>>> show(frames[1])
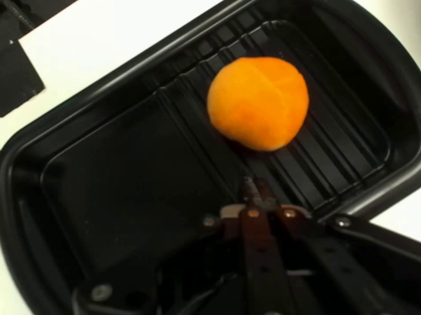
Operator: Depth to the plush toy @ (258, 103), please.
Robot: 169 millimeters
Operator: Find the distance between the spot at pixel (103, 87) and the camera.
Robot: 194 millimeters
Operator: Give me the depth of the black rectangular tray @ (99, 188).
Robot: 209 millimeters
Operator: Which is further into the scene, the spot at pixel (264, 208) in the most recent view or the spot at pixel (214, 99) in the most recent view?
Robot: The spot at pixel (214, 99) in the most recent view
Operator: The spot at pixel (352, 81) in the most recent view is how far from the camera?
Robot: 207 millimeters
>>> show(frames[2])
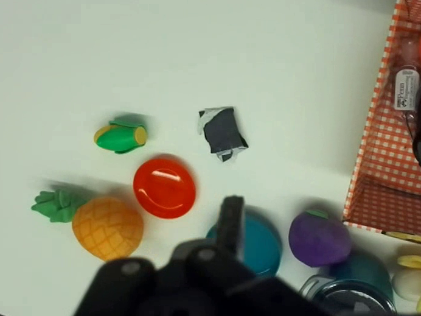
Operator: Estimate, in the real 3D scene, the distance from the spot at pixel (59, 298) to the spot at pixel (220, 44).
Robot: 548 millimeters
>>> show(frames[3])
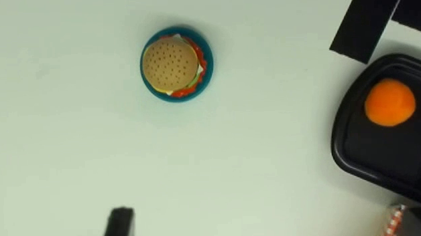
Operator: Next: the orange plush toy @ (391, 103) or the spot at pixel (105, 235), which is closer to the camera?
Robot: The spot at pixel (105, 235)
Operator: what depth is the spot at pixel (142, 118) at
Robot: 682 millimeters
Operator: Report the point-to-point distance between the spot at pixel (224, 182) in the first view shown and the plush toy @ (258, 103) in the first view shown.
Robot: 59 millimeters
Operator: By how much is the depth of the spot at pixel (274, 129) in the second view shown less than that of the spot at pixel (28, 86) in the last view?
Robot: 99 millimeters
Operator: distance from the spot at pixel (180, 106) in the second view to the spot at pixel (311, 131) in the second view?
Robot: 187 millimeters
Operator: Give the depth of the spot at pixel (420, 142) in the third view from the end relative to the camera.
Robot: 183 millimeters
